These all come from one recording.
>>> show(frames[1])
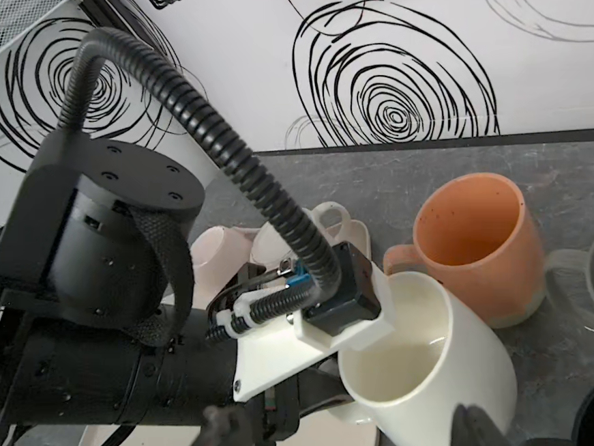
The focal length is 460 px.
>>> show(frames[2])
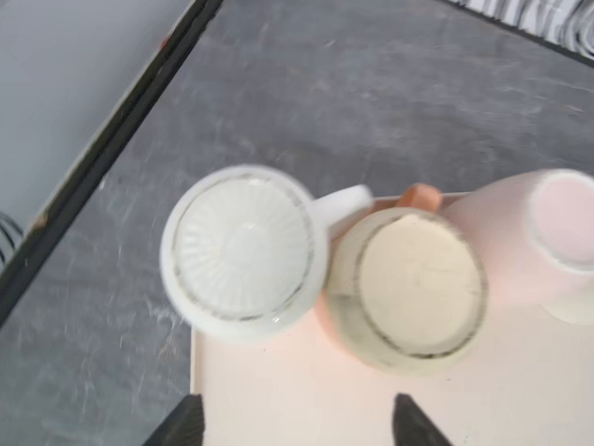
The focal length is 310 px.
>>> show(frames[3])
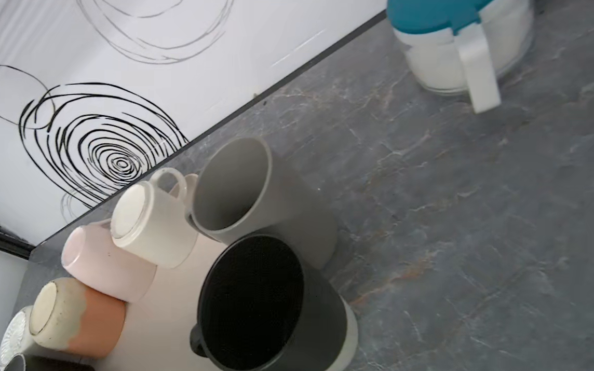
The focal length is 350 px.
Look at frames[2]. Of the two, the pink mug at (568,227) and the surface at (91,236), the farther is the surface at (91,236).
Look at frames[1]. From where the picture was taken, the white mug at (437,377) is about 0.234 m away.
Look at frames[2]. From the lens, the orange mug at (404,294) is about 0.157 m away.
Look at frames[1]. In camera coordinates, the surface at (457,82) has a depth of 0.532 m.
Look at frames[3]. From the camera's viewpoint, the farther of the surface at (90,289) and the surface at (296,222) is the surface at (90,289).
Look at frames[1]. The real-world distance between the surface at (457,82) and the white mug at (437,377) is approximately 0.398 m.
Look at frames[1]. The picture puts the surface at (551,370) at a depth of 0.335 m.
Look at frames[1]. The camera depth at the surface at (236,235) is 0.525 m.
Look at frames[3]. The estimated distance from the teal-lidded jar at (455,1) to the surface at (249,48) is 0.272 m.
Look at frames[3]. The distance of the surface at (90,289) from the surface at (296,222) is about 0.318 m.
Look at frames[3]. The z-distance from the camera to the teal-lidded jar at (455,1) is 0.275 m.
